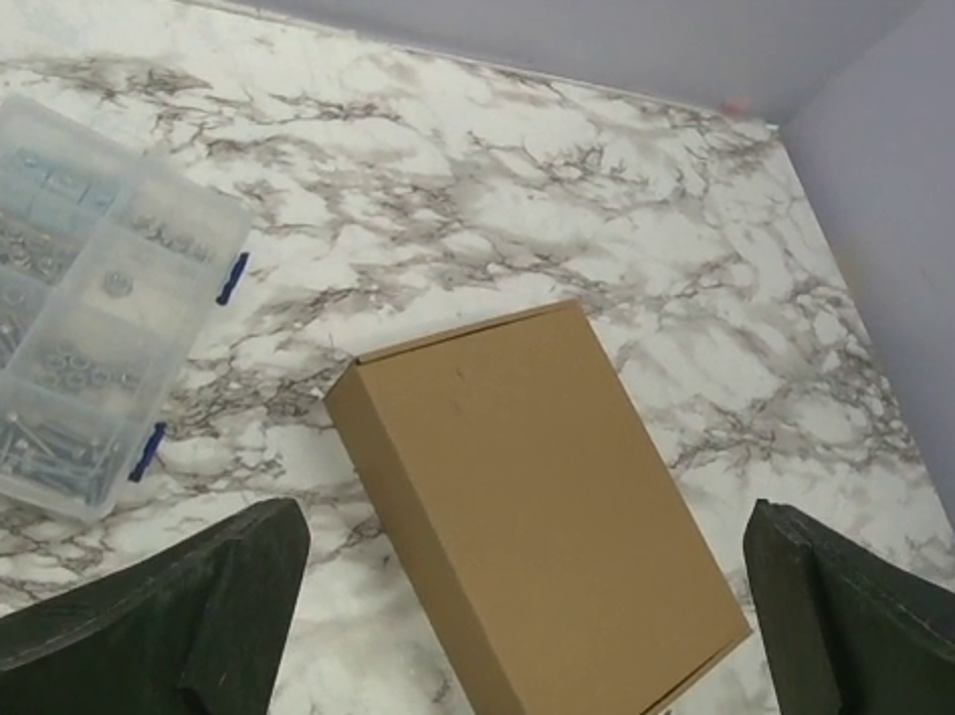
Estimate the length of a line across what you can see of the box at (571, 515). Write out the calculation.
Actual size ≈ 18.5 cm
Opposite edges: (418, 593), (665, 469)
Size in pixels = √((665 - 418)² + (593 - 469)²) = 276 px
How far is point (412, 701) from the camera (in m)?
0.453
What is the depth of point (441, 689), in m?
0.465
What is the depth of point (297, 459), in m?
0.471
